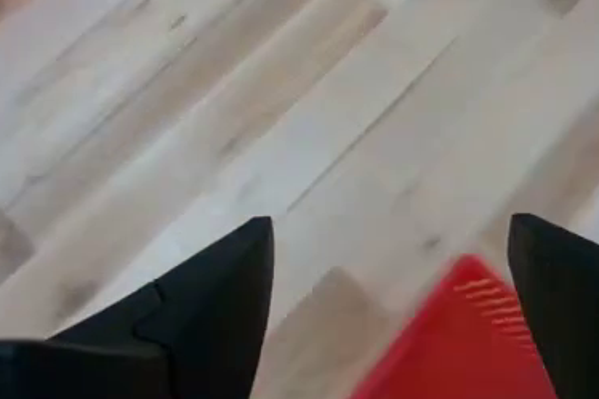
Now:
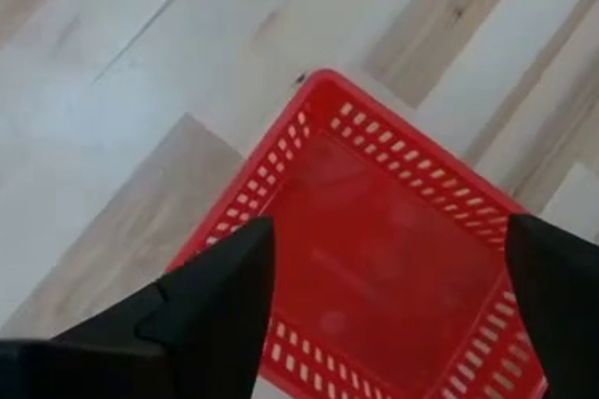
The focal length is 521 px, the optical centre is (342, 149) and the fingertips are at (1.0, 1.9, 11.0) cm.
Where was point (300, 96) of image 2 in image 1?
[448, 277]
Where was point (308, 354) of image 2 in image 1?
out of view
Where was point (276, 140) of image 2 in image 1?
[426, 311]
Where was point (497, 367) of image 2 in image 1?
out of view
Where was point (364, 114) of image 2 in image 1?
[497, 292]
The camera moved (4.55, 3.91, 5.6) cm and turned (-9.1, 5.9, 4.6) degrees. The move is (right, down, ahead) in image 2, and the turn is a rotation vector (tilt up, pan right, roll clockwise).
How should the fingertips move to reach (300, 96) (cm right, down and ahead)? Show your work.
Same point in image 1: (448, 277)
Lens distortion: small
Corrected for the turn = (448, 277) rotated by (9.1, -5.9, -4.6) degrees = (397, 184)
Shift in x = 397 − 300 = 97 px
Pixels from centre = 397 − 342 = 55 px
Depth = (focal length × move right − pixels from centre × move ahead) ÷ shift = (521 × 4.55 − 55 × 5.6) ÷ 97 = (2370.55 − 308) ÷ 97 = 2062.55 ÷ 97 = 21.3 cm
Right of the camera = (x − centre x) × depth ÷ focal length = (300 − 342) × 21.3 ÷ 521 = -1.7 cm
Down from the camera = (y − centre y) × depth ÷ focal length = (96 − 149) × 21.3 ÷ 521 = -2.2 cm
Offset = (right, down, depth) − fingertips = (-1.7, -2.2, 21.3) − (1.0, 1.9, 11.0) = (-2.7, -4.1, 10.3) cm
Between the fingers? no
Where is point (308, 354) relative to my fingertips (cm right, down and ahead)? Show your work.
Same point in image 1: out of view, so can't triangulate
Depth ≈ 23.4 cm
Right of the camera = (x − centre x) × depth ÷ focal length = (308 − 342) × 23.4 ÷ 521 = -1.5 cm
Down from the camera = (y − centre y) × depth ÷ focal length = (354 − 149) × 23.4 ÷ 521 = 9.2 cm
Offset = (right, down, depth) − fingertips = (-1.5, 9.2, 23.4) − (1.0, 1.9, 11.0) = (-2.5, 7.3, 12.4) cm
Between the fingers? no
